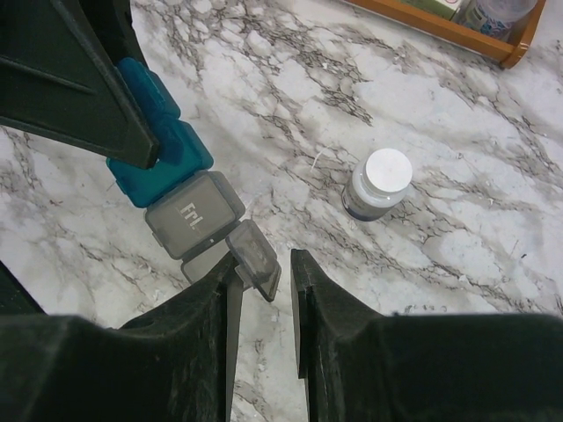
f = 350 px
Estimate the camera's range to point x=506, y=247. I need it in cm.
35.4 cm.
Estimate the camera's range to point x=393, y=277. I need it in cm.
34.6 cm.
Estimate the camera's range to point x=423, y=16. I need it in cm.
38.7 cm.
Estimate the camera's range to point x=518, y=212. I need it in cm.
36.3 cm.
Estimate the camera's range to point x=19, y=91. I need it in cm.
14.1 cm.
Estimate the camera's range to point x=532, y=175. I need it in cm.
37.3 cm.
